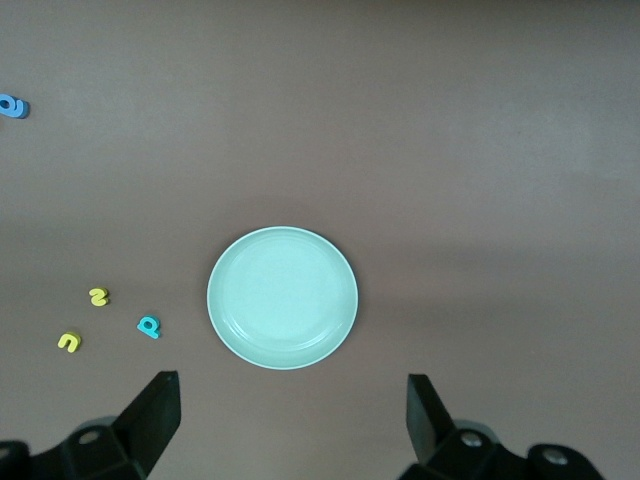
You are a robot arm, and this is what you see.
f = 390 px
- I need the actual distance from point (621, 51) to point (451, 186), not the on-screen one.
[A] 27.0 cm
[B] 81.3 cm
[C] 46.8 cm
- [A]
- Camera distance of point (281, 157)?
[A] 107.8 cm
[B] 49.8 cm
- [B]
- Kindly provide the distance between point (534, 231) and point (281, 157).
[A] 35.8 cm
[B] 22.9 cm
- [A]
